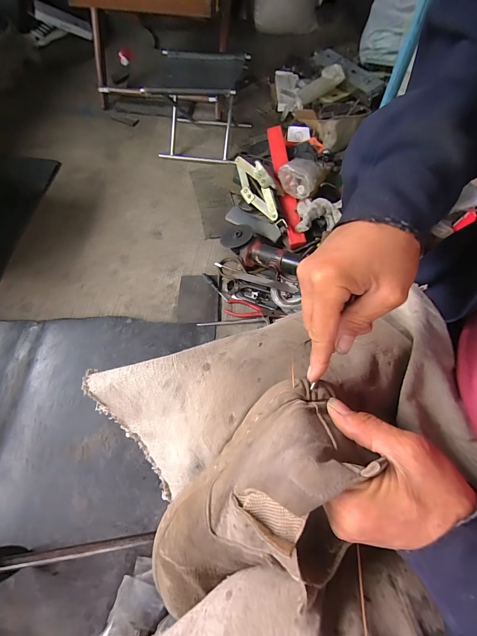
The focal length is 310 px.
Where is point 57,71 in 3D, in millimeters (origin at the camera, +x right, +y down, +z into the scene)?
(-644, -877, 1096)

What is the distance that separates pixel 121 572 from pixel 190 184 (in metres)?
1.015

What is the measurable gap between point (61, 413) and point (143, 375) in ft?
1.686

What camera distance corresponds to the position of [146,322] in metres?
0.814

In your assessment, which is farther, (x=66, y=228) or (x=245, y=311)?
(x=66, y=228)

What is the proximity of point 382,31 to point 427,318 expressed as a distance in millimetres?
1024

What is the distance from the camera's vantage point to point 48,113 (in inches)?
43.09

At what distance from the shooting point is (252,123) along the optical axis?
1.104 metres

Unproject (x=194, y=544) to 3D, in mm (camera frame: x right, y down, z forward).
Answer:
(-36, 188, 256)

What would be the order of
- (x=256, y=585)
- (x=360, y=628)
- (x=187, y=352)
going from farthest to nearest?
(x=187, y=352) → (x=256, y=585) → (x=360, y=628)

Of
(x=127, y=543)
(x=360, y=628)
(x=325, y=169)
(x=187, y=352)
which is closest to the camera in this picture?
(x=360, y=628)

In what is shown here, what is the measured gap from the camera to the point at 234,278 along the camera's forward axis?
0.863 metres

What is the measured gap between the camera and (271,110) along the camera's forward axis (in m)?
1.108

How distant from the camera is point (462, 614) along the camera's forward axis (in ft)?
0.602

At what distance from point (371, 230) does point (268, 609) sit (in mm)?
282

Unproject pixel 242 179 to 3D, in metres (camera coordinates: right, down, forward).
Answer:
(0.012, -0.409, 0.906)

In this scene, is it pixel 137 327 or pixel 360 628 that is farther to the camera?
pixel 137 327

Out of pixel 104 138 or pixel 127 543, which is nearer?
pixel 127 543

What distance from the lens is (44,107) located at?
3.590 ft

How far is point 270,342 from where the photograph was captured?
1.070 ft

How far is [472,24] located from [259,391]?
13.35 inches

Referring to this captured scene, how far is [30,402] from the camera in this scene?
2.294ft

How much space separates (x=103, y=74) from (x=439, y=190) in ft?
4.021
